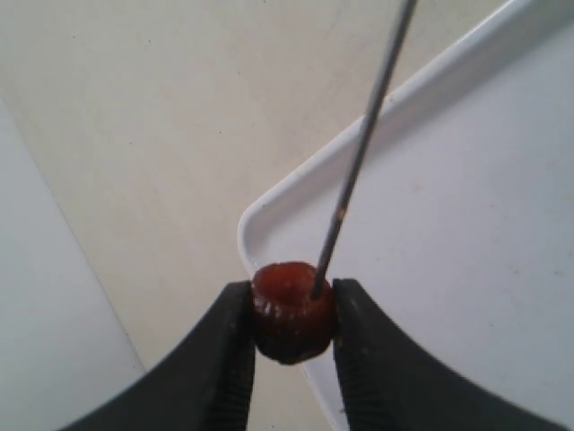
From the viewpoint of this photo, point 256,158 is 0.274 m away.
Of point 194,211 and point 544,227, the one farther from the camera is point 194,211.
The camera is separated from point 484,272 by 0.200 m.
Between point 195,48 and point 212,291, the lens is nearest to point 195,48.
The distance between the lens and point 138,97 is 0.336 m.
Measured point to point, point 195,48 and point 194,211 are 0.113 m apart.
